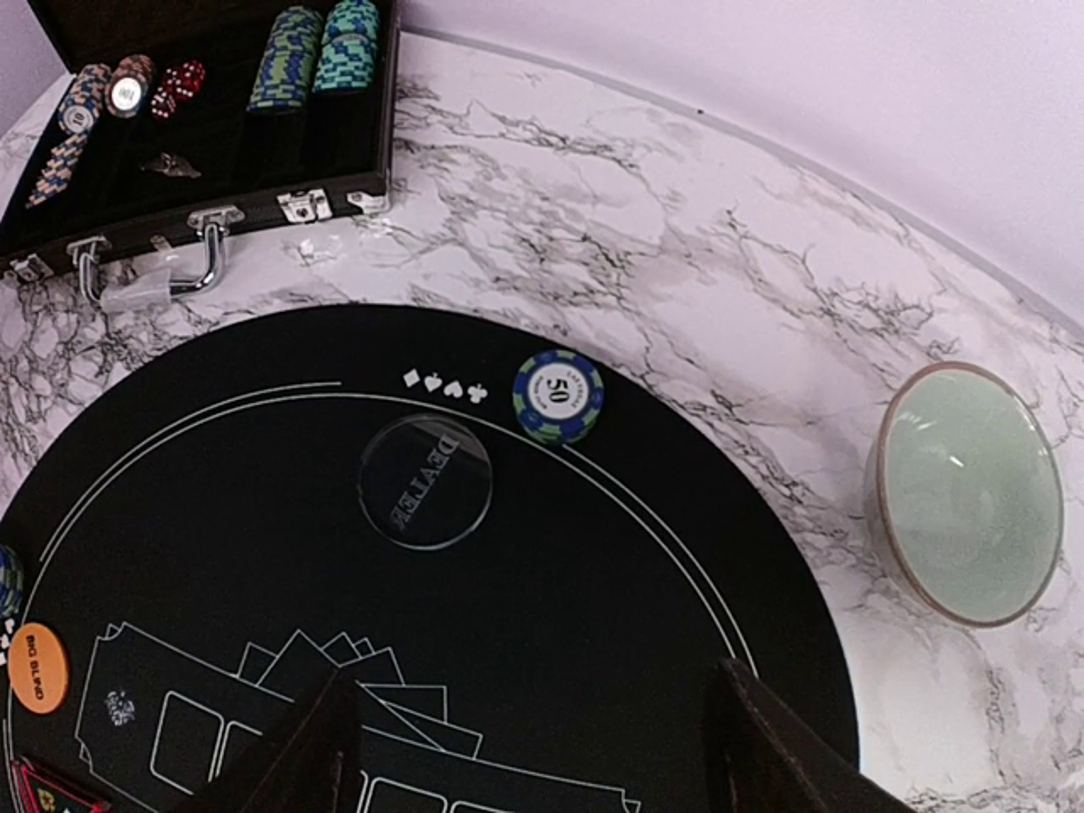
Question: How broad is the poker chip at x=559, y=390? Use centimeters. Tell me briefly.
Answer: Measured across, the poker chip at x=559, y=390 comes to 4.0cm.

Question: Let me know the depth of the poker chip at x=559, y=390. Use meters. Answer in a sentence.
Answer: Relative to the camera, the poker chip at x=559, y=390 sits at a depth of 0.258m.

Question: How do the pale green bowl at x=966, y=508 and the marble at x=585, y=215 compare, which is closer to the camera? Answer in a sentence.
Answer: When the pale green bowl at x=966, y=508 and the marble at x=585, y=215 are compared by distance to the camera, the closer is the pale green bowl.

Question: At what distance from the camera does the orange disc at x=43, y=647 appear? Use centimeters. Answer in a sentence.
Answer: From where the picture was taken, the orange disc at x=43, y=647 is about 21.4cm away.

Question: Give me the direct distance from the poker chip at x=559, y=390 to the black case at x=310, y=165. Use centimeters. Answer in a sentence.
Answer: The 3D distance between the poker chip at x=559, y=390 and the black case at x=310, y=165 comes to 20.2cm.

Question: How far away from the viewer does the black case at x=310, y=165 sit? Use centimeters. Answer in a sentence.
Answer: Looking through the camera, the black case at x=310, y=165 is about 31.0cm away.

